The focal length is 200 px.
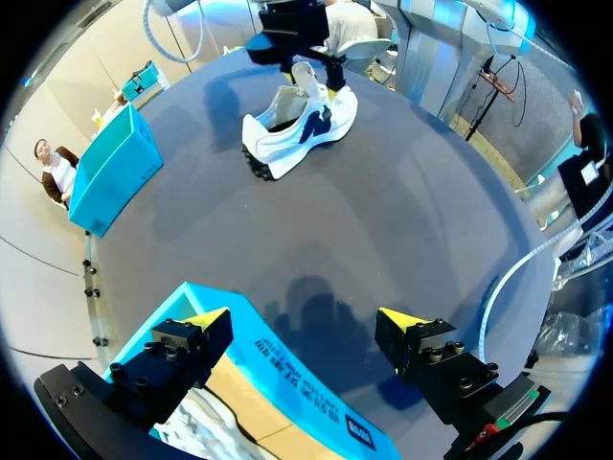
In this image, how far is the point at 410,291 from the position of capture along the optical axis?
0.28 m

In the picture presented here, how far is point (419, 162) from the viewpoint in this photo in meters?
0.36

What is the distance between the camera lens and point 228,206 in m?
0.35

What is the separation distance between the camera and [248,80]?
20.86 inches

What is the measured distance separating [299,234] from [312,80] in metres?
0.27

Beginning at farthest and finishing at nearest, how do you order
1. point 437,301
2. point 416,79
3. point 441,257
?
point 416,79 → point 441,257 → point 437,301

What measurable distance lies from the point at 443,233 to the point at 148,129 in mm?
896

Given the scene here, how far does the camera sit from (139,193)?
398 millimetres

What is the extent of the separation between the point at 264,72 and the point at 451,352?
2.679ft

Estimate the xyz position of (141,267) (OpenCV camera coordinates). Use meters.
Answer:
(-0.350, 0.071, 0.325)

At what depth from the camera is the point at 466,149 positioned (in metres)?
0.37

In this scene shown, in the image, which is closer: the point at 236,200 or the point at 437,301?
the point at 437,301

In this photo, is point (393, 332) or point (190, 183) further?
point (190, 183)

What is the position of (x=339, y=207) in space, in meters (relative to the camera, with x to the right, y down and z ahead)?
(0.058, -0.045, 0.333)

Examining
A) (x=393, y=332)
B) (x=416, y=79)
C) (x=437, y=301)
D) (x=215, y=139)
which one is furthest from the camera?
(x=416, y=79)

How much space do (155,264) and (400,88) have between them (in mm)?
1107

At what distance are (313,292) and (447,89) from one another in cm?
92.4

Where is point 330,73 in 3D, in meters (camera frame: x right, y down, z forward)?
(0.040, -0.249, 0.238)

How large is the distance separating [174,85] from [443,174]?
1.16m

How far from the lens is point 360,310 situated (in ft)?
0.90

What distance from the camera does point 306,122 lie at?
0.31m

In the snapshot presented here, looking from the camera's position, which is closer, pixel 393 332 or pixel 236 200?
pixel 393 332

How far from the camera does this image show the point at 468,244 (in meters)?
0.29
